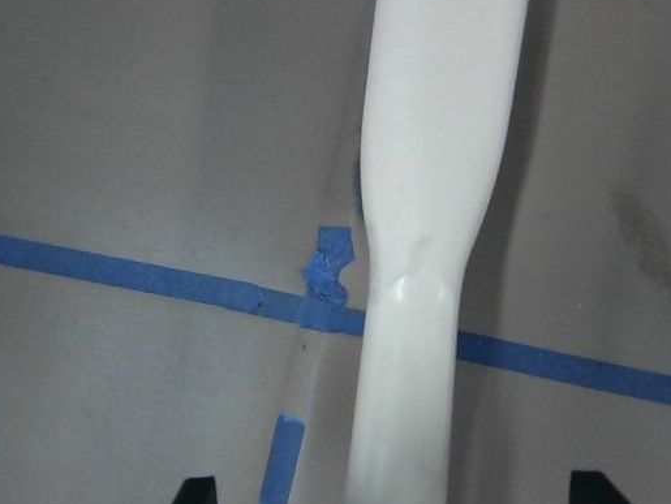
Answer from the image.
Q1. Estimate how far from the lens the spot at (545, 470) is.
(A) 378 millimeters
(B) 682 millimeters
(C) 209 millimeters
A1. C

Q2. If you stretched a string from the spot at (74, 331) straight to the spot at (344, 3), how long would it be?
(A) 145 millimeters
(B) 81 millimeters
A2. A

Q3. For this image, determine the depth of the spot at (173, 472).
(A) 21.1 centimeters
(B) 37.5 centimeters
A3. A

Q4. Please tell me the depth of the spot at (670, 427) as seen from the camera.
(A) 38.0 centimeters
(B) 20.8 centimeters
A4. B

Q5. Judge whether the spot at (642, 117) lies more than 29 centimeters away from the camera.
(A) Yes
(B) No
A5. B

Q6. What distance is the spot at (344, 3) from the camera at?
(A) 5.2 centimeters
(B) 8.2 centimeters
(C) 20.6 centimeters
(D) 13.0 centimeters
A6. C

